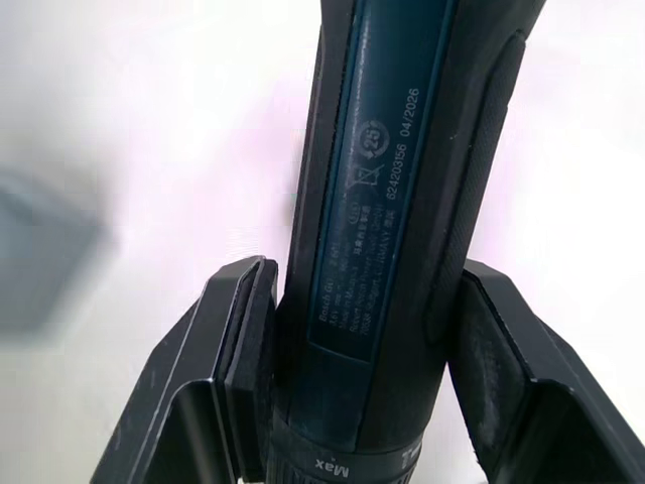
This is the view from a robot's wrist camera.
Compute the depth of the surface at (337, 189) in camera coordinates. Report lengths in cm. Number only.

6.7

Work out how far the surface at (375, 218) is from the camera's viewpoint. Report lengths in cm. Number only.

6.6

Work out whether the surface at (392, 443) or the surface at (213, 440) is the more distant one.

surface at (392, 443)

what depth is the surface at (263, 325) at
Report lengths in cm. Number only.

6.8

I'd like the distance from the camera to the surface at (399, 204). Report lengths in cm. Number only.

6.5

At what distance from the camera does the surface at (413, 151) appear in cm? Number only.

6.3

